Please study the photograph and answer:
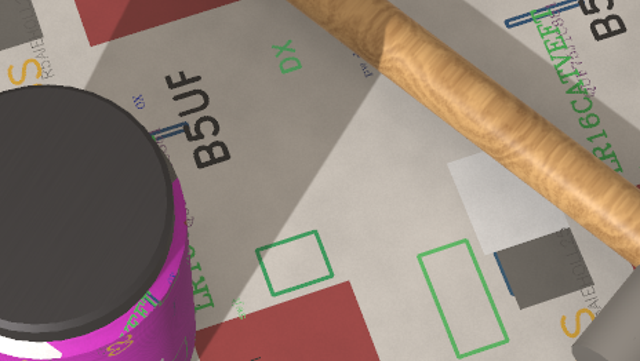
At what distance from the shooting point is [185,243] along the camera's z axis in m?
0.534

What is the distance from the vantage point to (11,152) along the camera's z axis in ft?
1.700

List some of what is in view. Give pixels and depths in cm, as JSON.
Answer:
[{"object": "hammer", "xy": [527, 146], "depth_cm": 66.1}, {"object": "jar", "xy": [58, 259], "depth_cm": 50.6}]

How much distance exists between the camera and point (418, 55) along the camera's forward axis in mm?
671

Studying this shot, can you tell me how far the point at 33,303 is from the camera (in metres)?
0.501

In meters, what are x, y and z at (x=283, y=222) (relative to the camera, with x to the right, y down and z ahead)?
(-0.015, 0.017, 0.671)

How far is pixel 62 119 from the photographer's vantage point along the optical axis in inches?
20.58

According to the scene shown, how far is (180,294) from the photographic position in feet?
1.806

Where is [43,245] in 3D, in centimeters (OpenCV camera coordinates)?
(-8.4, 2.0, 50.8)

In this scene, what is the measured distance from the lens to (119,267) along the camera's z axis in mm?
506

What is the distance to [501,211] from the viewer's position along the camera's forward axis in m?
0.677
